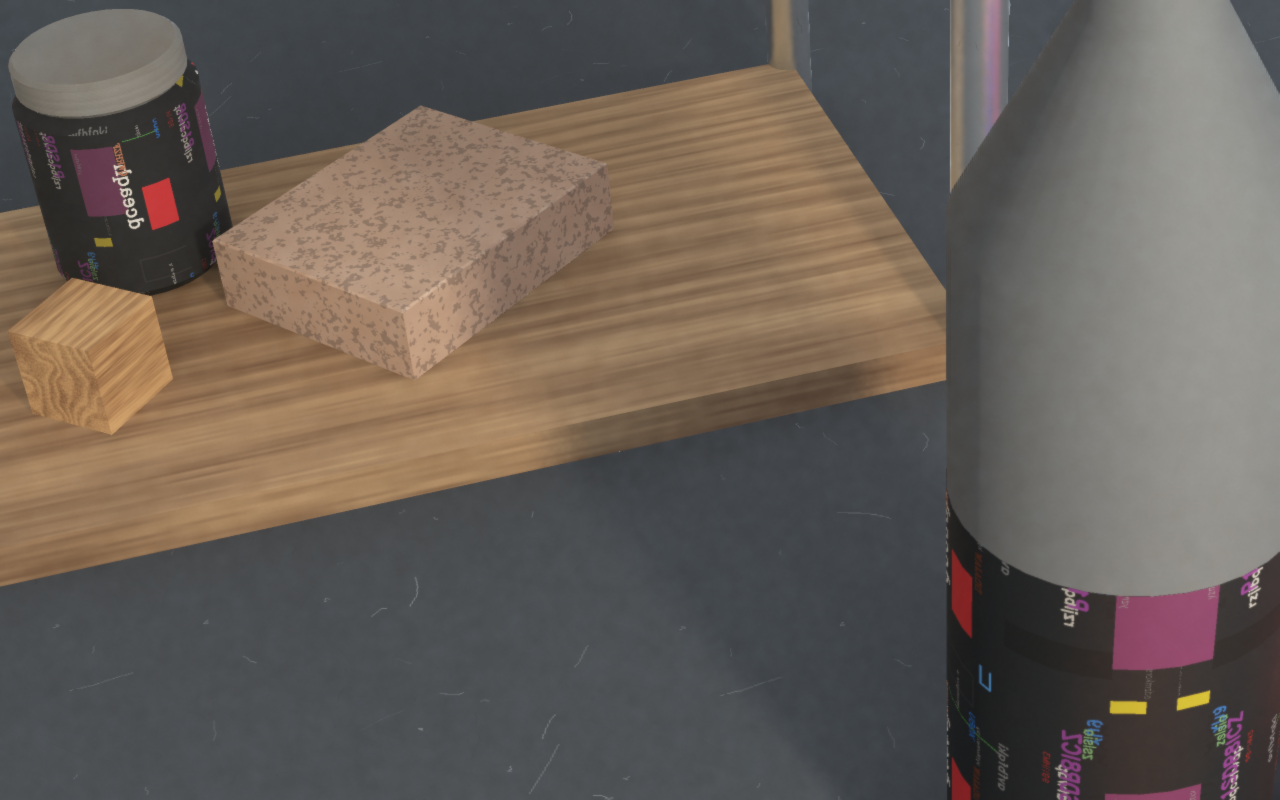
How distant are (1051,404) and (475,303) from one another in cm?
40.8

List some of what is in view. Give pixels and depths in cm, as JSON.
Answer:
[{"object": "jar", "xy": [120, 150], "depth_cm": 86.8}, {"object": "box", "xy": [415, 239], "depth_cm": 86.9}]

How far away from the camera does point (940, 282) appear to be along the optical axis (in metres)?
0.903

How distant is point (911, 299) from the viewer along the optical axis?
86.4cm

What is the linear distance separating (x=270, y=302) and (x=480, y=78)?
0.804 ft

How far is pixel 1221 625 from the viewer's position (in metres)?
0.521

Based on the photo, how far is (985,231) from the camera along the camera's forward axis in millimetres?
486

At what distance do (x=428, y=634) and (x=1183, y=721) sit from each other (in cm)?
30.0

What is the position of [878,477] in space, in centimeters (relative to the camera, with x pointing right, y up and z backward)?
(8.7, -2.8, -80.3)

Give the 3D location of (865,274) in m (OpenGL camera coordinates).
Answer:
(0.090, 0.050, -0.881)

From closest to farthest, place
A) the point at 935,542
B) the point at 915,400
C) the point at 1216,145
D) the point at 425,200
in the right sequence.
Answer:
the point at 1216,145, the point at 935,542, the point at 915,400, the point at 425,200

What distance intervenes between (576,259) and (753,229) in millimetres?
75

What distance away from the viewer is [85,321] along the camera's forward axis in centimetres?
83.0

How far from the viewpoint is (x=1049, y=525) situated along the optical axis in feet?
1.668

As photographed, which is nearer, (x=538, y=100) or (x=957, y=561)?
(x=957, y=561)

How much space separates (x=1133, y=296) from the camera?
0.466 meters

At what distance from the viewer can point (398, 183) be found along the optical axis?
2.972 feet

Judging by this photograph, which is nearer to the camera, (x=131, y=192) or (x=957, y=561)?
(x=957, y=561)
